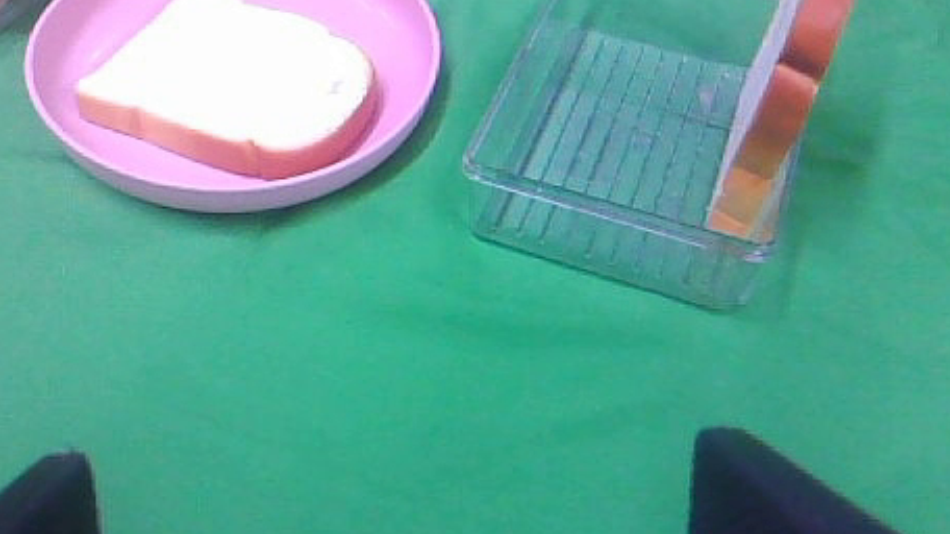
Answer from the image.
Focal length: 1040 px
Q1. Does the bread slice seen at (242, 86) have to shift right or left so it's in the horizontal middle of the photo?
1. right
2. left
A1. 1

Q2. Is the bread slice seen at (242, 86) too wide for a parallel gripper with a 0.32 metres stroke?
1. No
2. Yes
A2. 1

